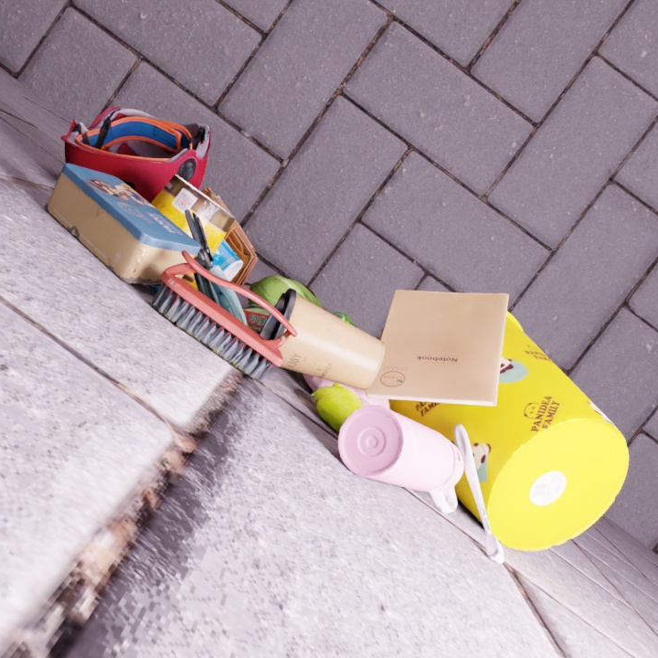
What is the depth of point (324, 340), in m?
0.901
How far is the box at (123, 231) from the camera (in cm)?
89.7
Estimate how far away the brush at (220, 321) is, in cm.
83.4
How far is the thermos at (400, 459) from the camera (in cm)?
82.3
